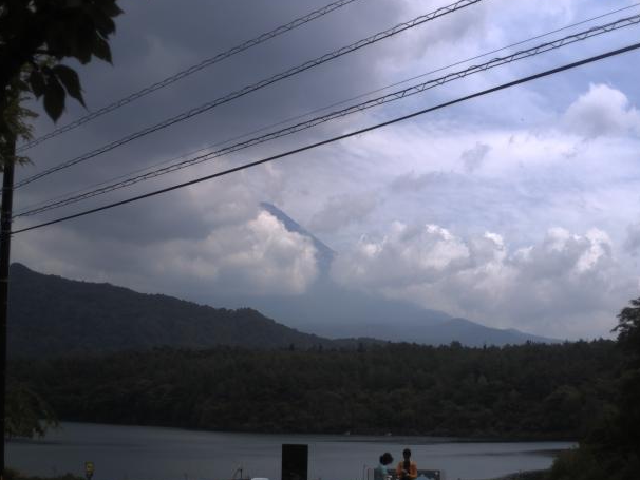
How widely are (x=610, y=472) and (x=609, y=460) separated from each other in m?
0.44

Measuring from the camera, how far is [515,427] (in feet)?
255

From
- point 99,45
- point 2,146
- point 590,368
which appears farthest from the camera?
point 590,368

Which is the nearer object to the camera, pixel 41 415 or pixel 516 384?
pixel 41 415

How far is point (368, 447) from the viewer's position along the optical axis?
7055 cm

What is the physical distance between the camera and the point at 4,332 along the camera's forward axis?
1929 centimetres

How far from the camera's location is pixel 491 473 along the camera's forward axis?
51181 mm

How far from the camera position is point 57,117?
467cm

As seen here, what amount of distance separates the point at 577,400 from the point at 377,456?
15038 millimetres

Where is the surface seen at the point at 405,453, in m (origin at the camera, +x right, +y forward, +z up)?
(1.53, 15.79, -3.85)

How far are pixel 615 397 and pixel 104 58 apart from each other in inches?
963

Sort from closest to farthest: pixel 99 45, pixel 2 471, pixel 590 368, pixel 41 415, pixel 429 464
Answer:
pixel 99 45, pixel 2 471, pixel 41 415, pixel 429 464, pixel 590 368

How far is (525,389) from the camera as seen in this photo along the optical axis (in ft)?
254

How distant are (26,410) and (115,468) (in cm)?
2863

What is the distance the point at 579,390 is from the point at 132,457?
109 feet

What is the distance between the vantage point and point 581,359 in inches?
2951

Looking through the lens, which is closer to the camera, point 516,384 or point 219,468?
point 219,468

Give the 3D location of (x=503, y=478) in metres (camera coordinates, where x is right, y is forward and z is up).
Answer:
(8.24, 39.36, -10.74)

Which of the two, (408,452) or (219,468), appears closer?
(408,452)

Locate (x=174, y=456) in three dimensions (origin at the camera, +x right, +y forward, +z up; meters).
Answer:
(-10.94, 65.79, -16.31)

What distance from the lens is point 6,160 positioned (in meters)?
11.0

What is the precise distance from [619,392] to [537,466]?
34463 millimetres

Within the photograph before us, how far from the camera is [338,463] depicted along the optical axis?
56105mm
